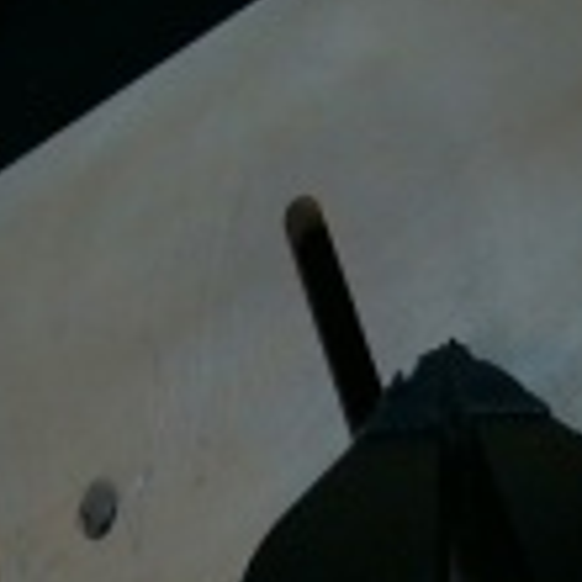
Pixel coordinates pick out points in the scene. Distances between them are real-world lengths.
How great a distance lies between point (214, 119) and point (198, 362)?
1.76 inches

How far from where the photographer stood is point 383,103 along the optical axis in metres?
0.179

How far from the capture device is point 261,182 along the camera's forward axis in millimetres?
182

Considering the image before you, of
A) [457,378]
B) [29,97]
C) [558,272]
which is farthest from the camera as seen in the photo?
[29,97]

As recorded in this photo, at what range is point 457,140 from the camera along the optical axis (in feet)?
0.557

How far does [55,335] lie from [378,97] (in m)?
0.079

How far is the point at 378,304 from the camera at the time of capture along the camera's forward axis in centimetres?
16.2

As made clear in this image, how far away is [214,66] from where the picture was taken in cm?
19.8

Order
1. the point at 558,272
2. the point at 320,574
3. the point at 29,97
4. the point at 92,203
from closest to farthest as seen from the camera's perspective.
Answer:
1. the point at 320,574
2. the point at 558,272
3. the point at 92,203
4. the point at 29,97

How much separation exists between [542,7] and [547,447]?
95 mm

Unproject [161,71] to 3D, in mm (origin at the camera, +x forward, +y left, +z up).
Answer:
(202, 30, 39)

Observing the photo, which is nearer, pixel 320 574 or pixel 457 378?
pixel 320 574

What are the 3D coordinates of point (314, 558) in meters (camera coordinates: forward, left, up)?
(0.086, -0.003, -0.021)

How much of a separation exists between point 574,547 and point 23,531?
0.393 feet

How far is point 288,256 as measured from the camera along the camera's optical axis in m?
0.173

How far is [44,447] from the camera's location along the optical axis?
6.92 inches

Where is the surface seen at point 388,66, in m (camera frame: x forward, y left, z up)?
(0.182, -0.022, 0.037)

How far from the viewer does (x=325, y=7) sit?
0.634ft

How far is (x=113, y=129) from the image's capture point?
0.658 feet

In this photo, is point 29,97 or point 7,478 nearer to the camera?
point 7,478

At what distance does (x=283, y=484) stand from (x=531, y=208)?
6.2 centimetres

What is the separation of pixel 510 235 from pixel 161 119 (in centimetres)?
8.4

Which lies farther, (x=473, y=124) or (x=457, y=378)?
(x=473, y=124)
